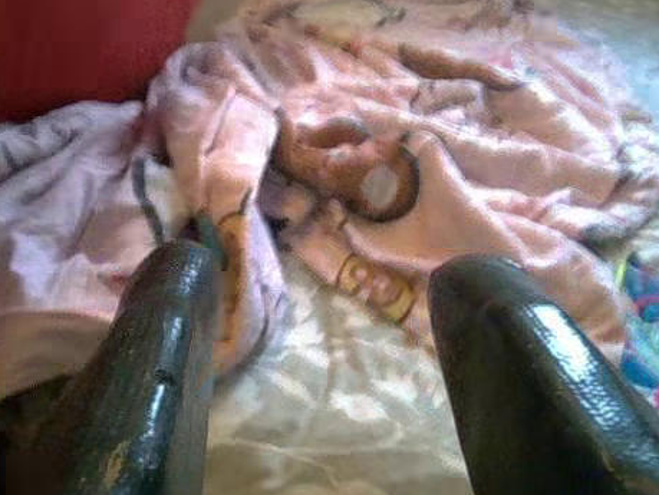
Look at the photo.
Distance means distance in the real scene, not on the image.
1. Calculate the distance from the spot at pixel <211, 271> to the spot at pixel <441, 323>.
41 mm
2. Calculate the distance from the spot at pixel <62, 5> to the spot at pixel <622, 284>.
564 mm
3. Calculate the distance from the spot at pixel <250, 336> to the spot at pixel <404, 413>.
123 mm
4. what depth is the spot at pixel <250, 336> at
400 mm
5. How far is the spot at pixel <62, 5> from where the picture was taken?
493 mm
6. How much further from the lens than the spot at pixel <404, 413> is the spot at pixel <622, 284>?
132 mm
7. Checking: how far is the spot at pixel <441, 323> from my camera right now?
103 mm
